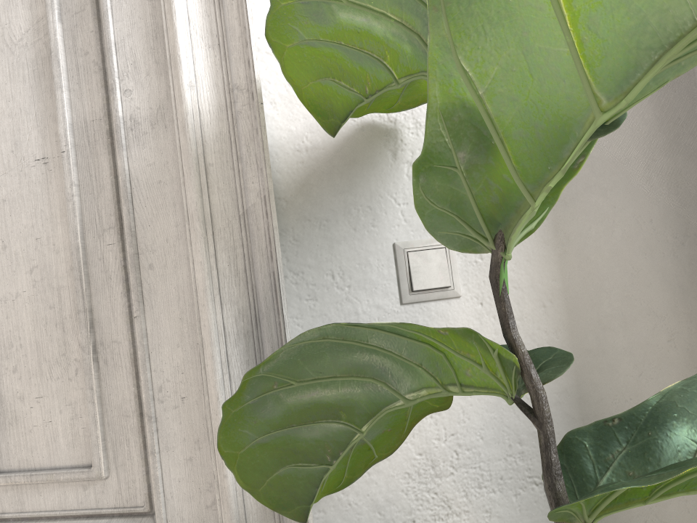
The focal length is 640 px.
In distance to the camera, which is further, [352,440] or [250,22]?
[250,22]

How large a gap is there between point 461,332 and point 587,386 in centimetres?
46

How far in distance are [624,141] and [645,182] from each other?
64 millimetres

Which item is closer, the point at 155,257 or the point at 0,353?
the point at 155,257

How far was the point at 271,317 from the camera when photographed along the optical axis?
2.53ft

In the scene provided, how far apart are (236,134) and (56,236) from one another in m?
0.30

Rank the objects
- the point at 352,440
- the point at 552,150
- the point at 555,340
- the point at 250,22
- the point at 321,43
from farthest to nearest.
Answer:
1. the point at 555,340
2. the point at 250,22
3. the point at 321,43
4. the point at 352,440
5. the point at 552,150

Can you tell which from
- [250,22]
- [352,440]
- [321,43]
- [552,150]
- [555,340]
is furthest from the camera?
[555,340]

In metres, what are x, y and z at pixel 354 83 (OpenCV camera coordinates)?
(0.01, -0.19, 0.70)

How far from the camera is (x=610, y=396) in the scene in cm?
85

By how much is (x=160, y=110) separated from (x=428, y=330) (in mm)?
504

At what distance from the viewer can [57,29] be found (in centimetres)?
88

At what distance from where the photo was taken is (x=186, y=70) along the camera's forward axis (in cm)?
80

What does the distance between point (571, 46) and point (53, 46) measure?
0.77m

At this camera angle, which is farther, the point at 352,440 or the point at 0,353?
the point at 0,353

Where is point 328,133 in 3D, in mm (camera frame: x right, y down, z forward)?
(-24, -152, 769)

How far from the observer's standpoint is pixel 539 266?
86cm

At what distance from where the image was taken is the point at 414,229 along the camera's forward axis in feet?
2.75

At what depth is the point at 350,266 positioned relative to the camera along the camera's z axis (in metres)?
0.82

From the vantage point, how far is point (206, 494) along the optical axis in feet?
2.60

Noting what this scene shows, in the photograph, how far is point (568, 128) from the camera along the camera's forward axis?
15.2 inches

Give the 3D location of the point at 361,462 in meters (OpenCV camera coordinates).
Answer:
(0.02, 0.23, 0.75)

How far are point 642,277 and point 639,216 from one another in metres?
0.08
